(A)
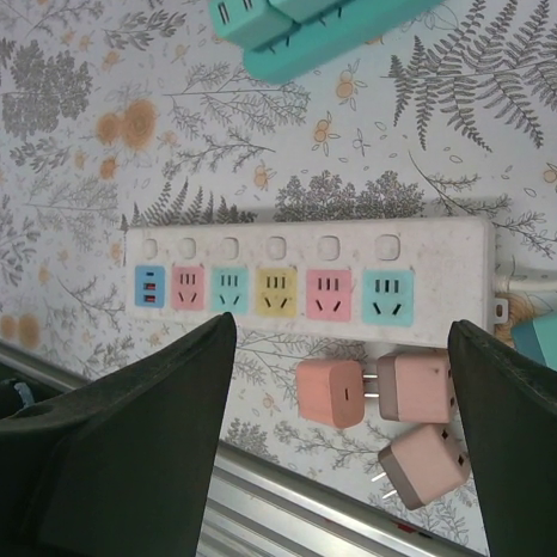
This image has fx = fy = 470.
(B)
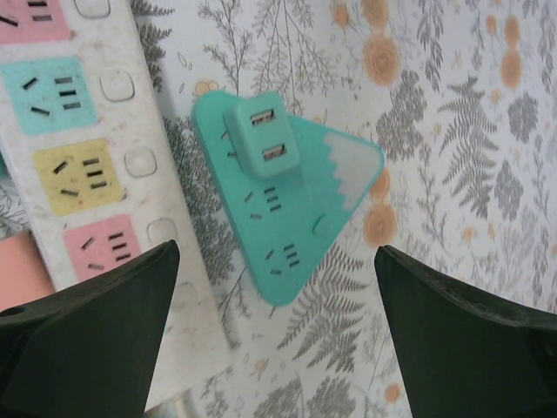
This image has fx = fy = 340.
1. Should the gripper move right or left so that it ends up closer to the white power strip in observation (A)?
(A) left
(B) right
B
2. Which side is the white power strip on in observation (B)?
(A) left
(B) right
A
